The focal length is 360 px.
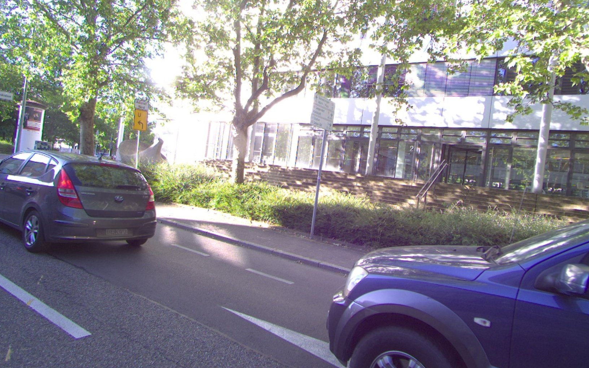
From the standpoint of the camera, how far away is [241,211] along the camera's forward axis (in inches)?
433

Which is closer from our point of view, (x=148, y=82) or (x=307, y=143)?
(x=148, y=82)

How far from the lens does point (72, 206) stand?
16.8 feet

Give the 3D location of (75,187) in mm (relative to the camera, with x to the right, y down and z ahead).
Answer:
(-3171, 41, 5344)

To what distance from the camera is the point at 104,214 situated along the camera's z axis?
5.42 metres

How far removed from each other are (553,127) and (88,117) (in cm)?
2259

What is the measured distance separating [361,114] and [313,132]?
3.90 meters

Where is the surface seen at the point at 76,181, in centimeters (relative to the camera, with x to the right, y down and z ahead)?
(-316, -3, 534)

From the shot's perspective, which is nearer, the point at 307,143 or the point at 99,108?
the point at 99,108

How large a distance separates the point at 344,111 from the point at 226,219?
583 inches

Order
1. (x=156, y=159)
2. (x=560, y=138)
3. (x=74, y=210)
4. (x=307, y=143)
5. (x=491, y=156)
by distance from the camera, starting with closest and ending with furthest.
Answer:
(x=74, y=210) < (x=156, y=159) < (x=491, y=156) < (x=560, y=138) < (x=307, y=143)

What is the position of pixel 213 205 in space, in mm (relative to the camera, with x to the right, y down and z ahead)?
(-2595, 670, 11586)

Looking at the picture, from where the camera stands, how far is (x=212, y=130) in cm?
3161

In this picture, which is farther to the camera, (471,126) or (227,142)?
(227,142)

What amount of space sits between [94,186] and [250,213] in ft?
18.3

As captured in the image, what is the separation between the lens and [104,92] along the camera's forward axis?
1931cm

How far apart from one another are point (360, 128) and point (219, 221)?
65.3 feet

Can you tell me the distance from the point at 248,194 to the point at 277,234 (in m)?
2.52

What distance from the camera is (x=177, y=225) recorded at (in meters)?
9.47

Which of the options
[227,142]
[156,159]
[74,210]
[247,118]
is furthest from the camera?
[227,142]

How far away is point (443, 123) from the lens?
1988 cm

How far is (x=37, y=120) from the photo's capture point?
25435mm

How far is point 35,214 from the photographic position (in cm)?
545
